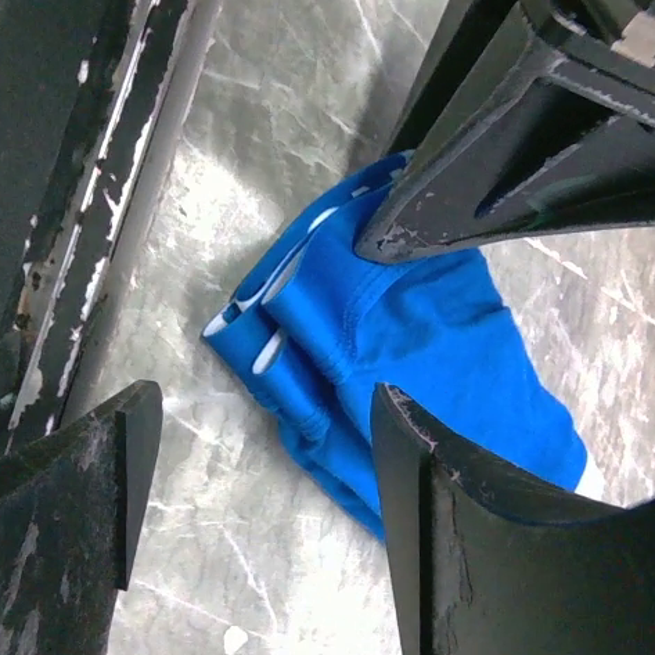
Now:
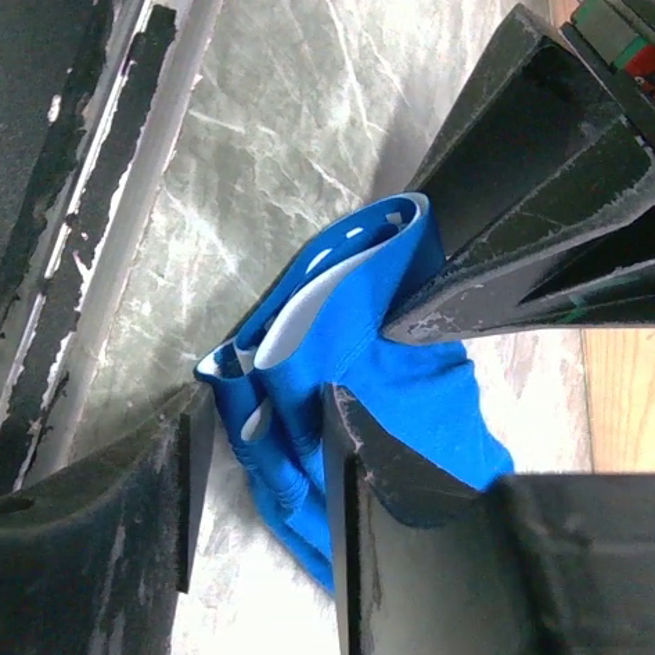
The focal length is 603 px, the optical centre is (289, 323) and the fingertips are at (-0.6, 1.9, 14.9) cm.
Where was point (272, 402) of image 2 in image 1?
[285, 331]
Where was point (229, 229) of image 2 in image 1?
[248, 174]
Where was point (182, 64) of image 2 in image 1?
[196, 30]
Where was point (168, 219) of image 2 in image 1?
[188, 165]
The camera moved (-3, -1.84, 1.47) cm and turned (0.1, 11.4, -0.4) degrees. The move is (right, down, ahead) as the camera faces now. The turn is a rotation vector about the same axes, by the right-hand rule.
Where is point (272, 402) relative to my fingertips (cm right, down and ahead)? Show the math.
Same point in image 1: (285, 331)
Lens distortion: small
Without the rotation = (285, 331) rotated by (-0.1, -11.4, 0.4) degrees = (163, 332)
Parallax in x = 163 − 272 = -109 px
Pixels from centre = 163 − 289 = -126 px
Depth = (focal length × move right − pixels from centre × move ahead) / parallax = (603 × (-3) − (-126) × 1.47) / (-109) = (-1809 − (-185.22)) / (-109) = -1623.78 / (-109) = 14.9 cm
Right of the camera = (x − centre x) × depth / focal length = (272 − 289) × 14.9 / 603 = -0.4 cm
Down from the camera = (y − centre y) × depth / focal length = (402 − 323) × 14.9 / 603 = 2.0 cm
Offset = (right, down, depth) − fingertips = (-0.4, 2.0, 14.9) − (-0.6, 1.9, 14.9) = (0.2, 0.1, 0.0) cm
If I closed now, would that point be between the fingertips? yes
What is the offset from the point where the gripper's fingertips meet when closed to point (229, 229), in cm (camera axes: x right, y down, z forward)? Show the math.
Same point in image 1: (248, 174)
Lens distortion: small
Without the rotation = (248, 174) rotated by (-0.1, -11.4, 0.4) degrees = (125, 169)
Parallax in x = 125 − 229 = -104 px
Pixels from centre = 125 − 289 = -164 px
Depth = (focal length × move right − pixels from centre × move ahead) / parallax = (603 × (-3) − (-164) × 1.47) / (-104) = (-1809 − (-241.08)) / (-104) = -1567.92 / (-104) = 15.1 cm
Right of the camera = (x − centre x) × depth / focal length = (229 − 289) × 15.1 / 603 = -1.5 cm
Down from the camera = (y − centre y) × depth / focal length = (229 − 323) × 15.1 / 603 = -2.4 cm
Offset = (right, down, depth) − fingertips = (-1.5, -2.4, 15.1) − (-0.6, 1.9, 14.9) = (-0.9, -4.3, 0.2) cm
If I closed now, would that point be between the fingertips? no
